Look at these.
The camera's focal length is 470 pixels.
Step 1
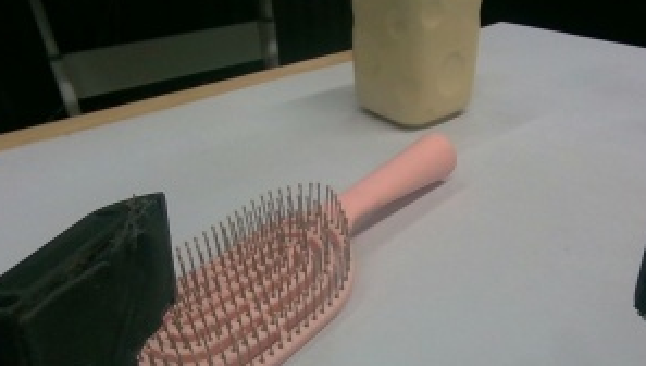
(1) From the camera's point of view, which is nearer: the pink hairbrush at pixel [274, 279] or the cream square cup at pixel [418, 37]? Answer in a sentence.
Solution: Between the pink hairbrush at pixel [274, 279] and the cream square cup at pixel [418, 37], the lens is nearest to the pink hairbrush.
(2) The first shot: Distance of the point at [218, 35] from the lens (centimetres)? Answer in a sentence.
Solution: Along the camera's viewing axis, the point at [218, 35] is 184.9 centimeters out.
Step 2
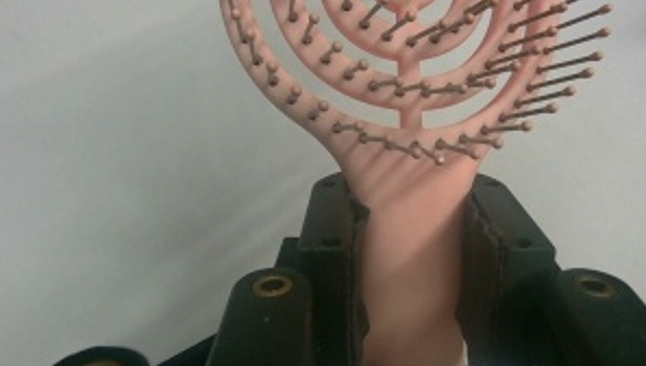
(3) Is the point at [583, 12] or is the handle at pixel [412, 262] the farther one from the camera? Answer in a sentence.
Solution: For the point at [583, 12] versus the handle at pixel [412, 262], the deeper object is the point at [583, 12].
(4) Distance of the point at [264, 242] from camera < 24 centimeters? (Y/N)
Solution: Y
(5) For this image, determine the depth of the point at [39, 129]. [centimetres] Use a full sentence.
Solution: The camera's distance to the point at [39, 129] comes out to 19.9 centimeters.
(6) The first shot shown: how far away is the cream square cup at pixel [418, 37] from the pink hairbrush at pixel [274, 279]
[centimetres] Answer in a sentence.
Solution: The direct distance between the pink hairbrush at pixel [274, 279] and the cream square cup at pixel [418, 37] works out to 21.3 centimeters.
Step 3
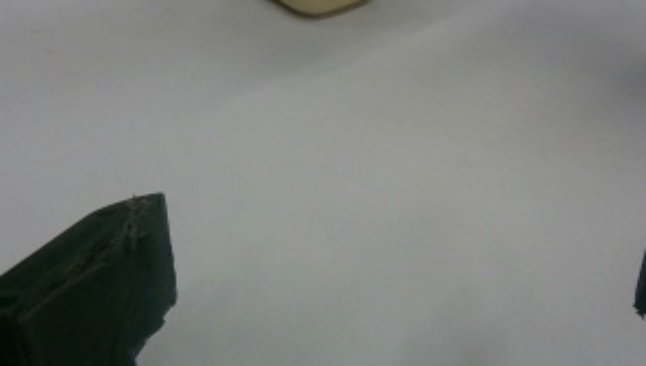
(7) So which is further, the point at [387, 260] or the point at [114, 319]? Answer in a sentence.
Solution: Of the pair the point at [387, 260] and the point at [114, 319], the one farther out is the point at [387, 260].
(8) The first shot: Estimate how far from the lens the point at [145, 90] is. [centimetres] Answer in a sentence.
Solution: The point at [145, 90] appears at a camera distance of 180.9 centimeters.
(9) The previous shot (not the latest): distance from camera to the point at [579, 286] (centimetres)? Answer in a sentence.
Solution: The point at [579, 286] lies at roughly 6.8 centimeters from the camera.
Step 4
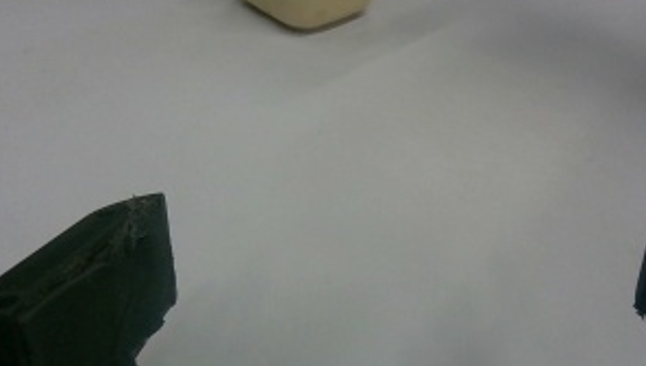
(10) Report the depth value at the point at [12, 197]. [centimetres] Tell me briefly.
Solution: The depth of the point at [12, 197] is 20.7 centimeters.
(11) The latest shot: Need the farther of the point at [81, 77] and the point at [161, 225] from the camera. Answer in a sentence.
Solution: Checking the point at [81, 77] against the point at [161, 225], the farther from the camera turns out to be the point at [81, 77].
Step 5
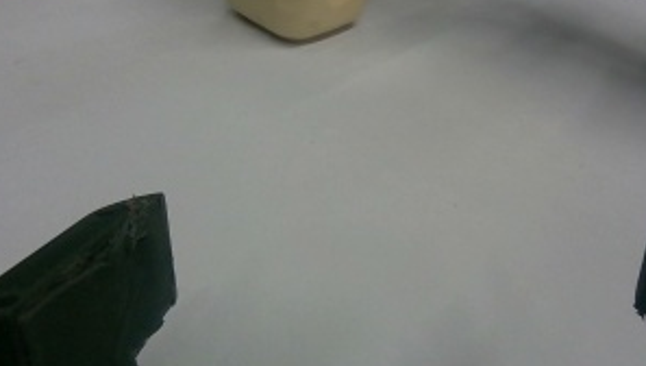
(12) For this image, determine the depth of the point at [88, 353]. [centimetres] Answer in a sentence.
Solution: From the lens, the point at [88, 353] is about 6.4 centimeters away.
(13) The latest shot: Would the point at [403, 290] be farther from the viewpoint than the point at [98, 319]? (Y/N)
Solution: Y
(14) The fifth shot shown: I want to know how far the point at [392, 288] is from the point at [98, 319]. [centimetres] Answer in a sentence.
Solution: Measured in 3D, the distance from the point at [392, 288] to the point at [98, 319] is 13.9 centimeters.
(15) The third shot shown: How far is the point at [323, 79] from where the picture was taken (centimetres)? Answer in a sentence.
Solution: The distance from the camera to the point at [323, 79] is 27.7 centimeters.
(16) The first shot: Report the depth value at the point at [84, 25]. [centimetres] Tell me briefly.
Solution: The point at [84, 25] is at a depth of 158.7 centimeters.
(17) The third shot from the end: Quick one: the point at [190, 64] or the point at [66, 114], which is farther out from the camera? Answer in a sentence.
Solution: Comparing the point at [66, 114] with the point at [190, 64], the object at greater depth is the point at [190, 64].
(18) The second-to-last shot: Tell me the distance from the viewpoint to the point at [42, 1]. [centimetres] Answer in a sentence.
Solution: The range from the camera to the point at [42, 1] is 33.0 centimeters.
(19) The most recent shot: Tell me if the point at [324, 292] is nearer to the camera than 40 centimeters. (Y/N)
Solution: Y
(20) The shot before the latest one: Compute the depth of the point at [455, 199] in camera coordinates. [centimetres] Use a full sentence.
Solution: The camera's distance to the point at [455, 199] comes out to 22.6 centimeters.
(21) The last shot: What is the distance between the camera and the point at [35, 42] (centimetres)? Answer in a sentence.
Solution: From the lens, the point at [35, 42] is about 30.1 centimeters away.
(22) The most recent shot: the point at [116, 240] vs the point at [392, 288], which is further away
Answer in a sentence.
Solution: Between the point at [116, 240] and the point at [392, 288], the greater distance from the camera belongs to the point at [392, 288].
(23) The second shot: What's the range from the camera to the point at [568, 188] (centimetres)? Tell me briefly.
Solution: The depth of the point at [568, 188] is 21.3 centimeters.
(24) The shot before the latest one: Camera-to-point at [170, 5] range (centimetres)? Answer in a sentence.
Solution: Looking through the camera, the point at [170, 5] is about 34.2 centimeters away.
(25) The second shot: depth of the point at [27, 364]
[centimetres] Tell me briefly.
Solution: The point at [27, 364] sits 15.7 centimeters from the camera.
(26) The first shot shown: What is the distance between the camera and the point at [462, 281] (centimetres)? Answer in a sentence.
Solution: The point at [462, 281] appears at a camera distance of 22.4 centimeters.
